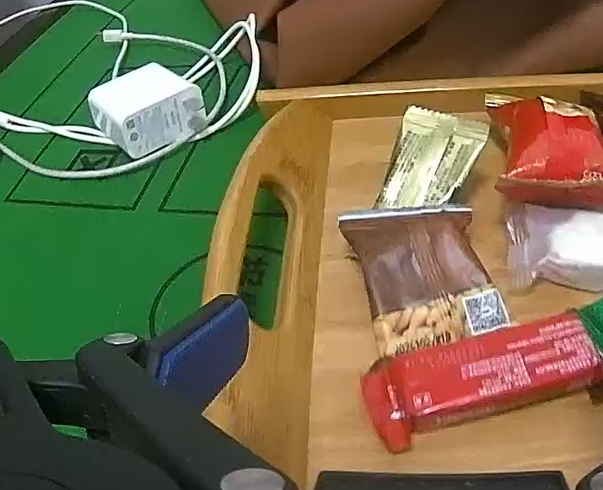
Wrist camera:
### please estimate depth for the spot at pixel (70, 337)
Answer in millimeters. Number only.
274

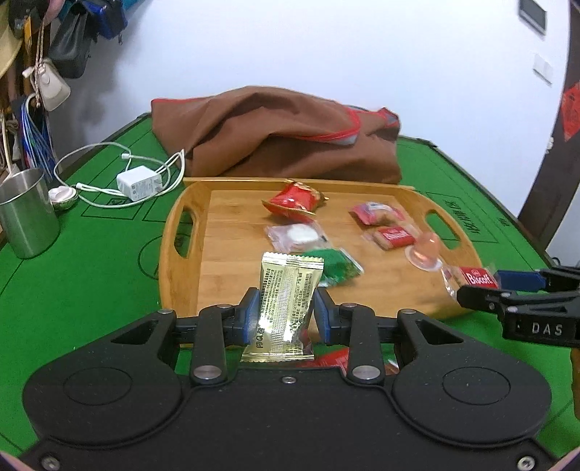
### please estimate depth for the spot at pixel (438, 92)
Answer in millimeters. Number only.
744

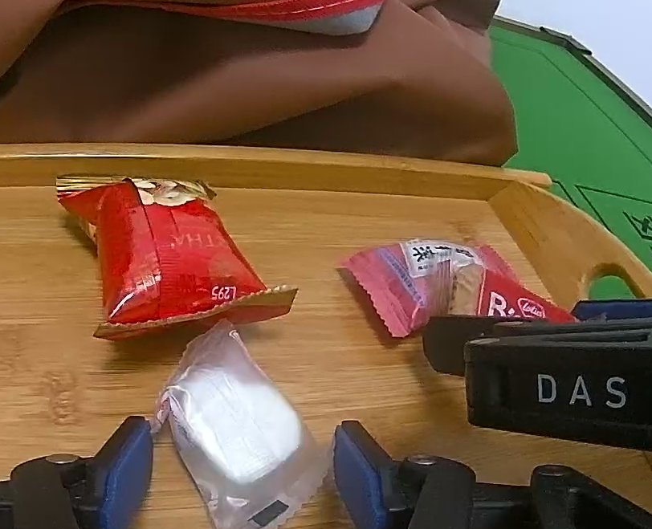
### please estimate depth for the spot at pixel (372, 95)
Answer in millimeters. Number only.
271

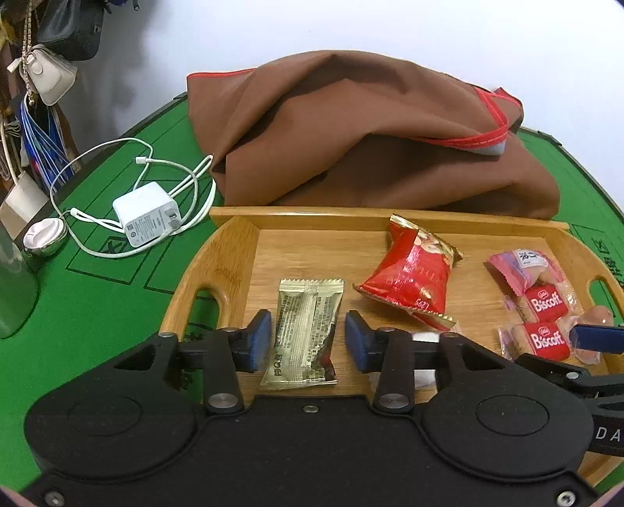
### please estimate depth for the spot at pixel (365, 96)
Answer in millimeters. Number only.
208

